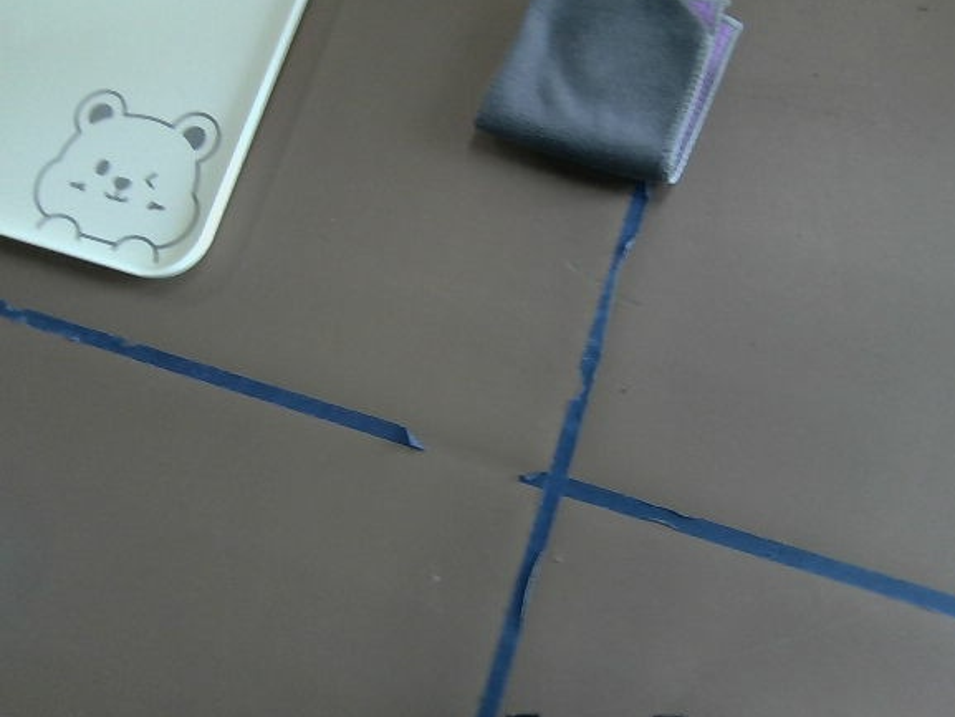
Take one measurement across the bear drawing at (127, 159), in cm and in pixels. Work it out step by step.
True size ≈ 8.5 cm
Opposite edges: (105, 243), (139, 115)
Size in pixels = √((139 − 105)² + (243 − 115)²) = 132 px
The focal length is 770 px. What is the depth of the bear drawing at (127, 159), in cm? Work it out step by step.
Depth = focal length × true size / size in pixels = 770 × 8.5 / 132 = 49.6 cm
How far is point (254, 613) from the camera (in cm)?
40.5
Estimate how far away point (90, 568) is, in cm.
41.9
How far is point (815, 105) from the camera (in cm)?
43.7
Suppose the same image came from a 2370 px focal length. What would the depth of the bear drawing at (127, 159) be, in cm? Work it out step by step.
Depth = focal length × true size / size in pixels = 2370 × 8.5 / 132 = 152.6 cm
